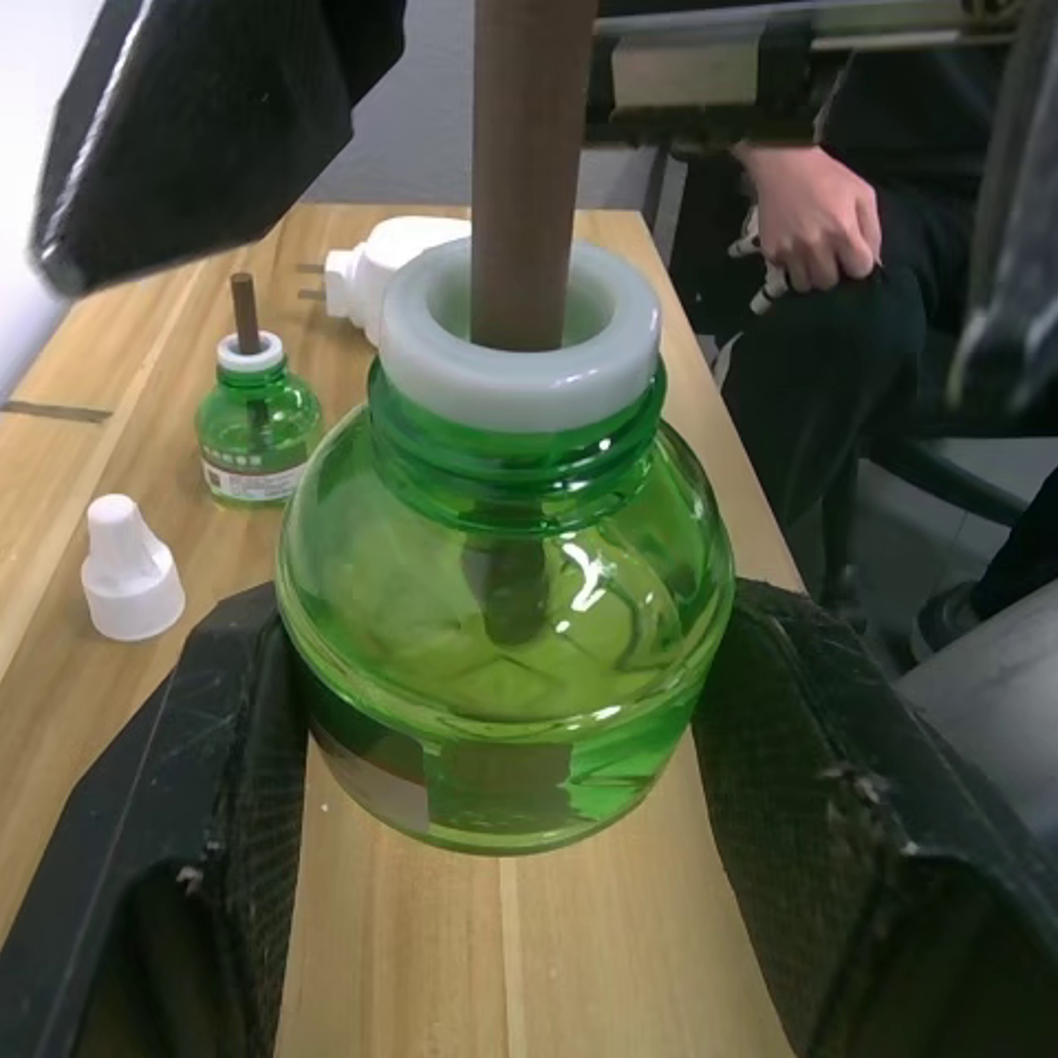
Can u tell how long the small white cap is
A rough figure will do. Answer in a sentence.
=> It's 4 centimetres long.
How far does the camera sit from the small white cap? A rough figure will do. Answer in a sentence.
=> I'd say 25 centimetres.
